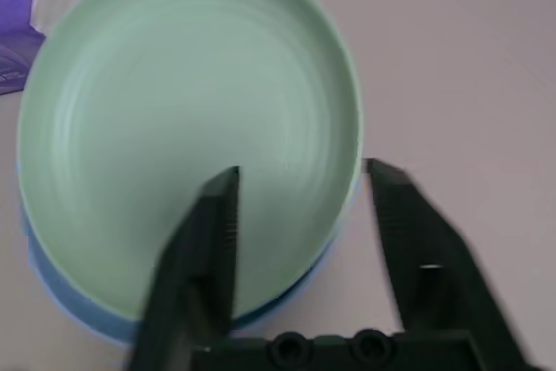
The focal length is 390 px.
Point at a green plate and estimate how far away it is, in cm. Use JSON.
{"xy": [186, 118], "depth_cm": 22.6}
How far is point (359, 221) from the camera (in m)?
0.20
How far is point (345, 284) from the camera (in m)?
0.19
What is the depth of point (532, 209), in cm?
18.3
